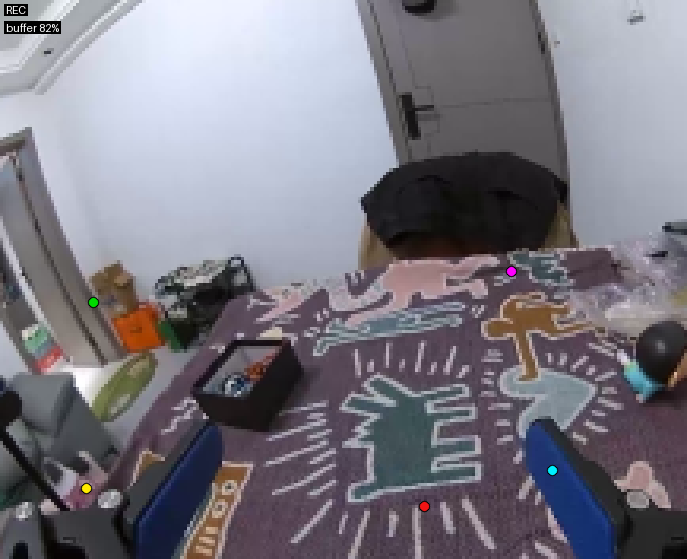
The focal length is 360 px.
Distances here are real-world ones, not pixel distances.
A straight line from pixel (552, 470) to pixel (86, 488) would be 1.701 m long.
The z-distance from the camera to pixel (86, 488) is 1.035 m.
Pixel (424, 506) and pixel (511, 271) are 0.433 m apart.
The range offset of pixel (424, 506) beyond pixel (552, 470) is 0.181 m.
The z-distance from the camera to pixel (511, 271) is 0.568 m.
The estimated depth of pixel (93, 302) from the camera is 2.357 m.
